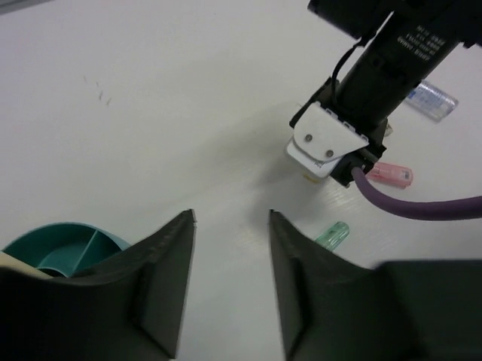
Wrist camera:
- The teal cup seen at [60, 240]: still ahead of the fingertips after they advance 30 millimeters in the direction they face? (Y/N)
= Y
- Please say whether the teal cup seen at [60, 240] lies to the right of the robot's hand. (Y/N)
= N
